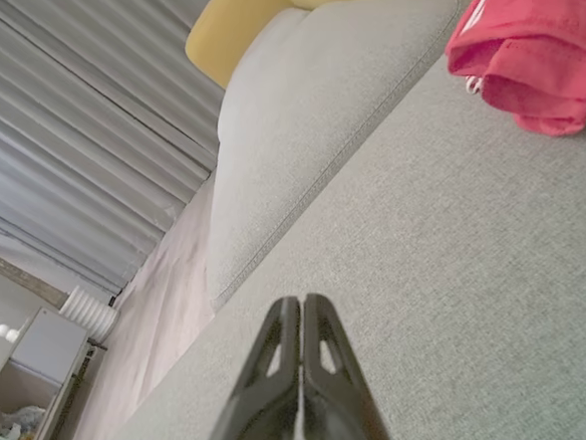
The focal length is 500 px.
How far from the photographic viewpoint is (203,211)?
3150 mm

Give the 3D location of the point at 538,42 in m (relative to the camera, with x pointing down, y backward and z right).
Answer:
(-0.074, -0.214, 0.103)

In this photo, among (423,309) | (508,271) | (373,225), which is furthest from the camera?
(373,225)

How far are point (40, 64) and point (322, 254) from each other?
12.298 ft

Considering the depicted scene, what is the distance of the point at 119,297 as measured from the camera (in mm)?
4000

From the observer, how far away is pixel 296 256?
0.396 meters

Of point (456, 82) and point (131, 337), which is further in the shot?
point (131, 337)

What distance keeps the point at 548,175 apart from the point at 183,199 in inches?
151.00

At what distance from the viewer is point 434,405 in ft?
0.629

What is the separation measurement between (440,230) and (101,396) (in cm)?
264.6

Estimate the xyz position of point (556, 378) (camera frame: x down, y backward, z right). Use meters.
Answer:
(0.053, -0.161, 0.089)

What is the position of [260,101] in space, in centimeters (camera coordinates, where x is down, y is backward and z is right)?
(-27.1, -118.4, -7.5)

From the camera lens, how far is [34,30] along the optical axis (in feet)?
11.195

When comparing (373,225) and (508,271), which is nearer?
(508,271)

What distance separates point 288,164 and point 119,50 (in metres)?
3.237

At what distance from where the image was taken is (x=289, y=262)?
39.9cm

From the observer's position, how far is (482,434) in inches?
6.67

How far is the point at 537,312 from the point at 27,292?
12.491ft

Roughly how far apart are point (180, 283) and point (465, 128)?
235.4cm

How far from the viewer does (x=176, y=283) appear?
2.603 meters

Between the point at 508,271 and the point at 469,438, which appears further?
the point at 508,271

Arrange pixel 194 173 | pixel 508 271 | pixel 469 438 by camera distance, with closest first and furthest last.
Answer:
pixel 469 438 → pixel 508 271 → pixel 194 173

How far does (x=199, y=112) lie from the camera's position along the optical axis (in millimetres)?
3712
